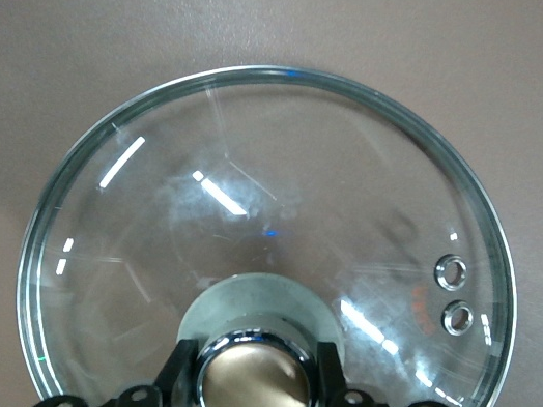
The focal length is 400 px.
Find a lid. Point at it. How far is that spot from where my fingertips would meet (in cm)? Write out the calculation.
Where the fingertips would meet: at (256, 376), depth ≈ 16.4 cm
Lid: at (295, 174), depth ≈ 20.8 cm
Forward = object depth − fingertip depth = 20.8 − 16.4 = 4.4 cm
Right of the fingertips ≈ 1.7 cm
Down from the fingertips ≈ -8.8 cm
Straight-line distance = √(forward² + right² + down²) = √(4.4² + 1.7² + (-8.8)²) = 10.0 cm
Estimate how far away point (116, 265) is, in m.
0.22
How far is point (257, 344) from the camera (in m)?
0.15
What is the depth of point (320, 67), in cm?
19.1
